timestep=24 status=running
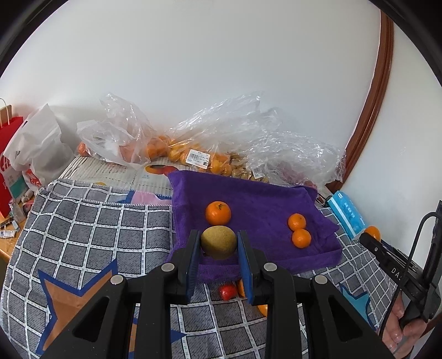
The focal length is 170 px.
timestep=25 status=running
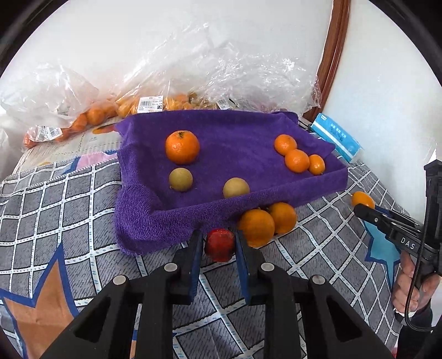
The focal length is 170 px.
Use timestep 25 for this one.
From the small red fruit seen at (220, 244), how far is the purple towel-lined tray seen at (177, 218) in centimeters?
Somewhere around 3.5 centimeters.

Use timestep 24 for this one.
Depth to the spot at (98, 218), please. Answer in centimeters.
The camera is 22.0 centimeters from the spot at (98, 218).

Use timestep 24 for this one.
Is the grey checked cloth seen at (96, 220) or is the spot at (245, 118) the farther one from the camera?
The spot at (245, 118), it's more distant.

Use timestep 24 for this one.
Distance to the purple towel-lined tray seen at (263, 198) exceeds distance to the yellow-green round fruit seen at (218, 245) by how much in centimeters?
The purple towel-lined tray seen at (263, 198) is 28.1 centimeters farther back.

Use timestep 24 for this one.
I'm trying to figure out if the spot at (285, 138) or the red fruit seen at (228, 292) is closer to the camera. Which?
Looks like the red fruit seen at (228, 292).

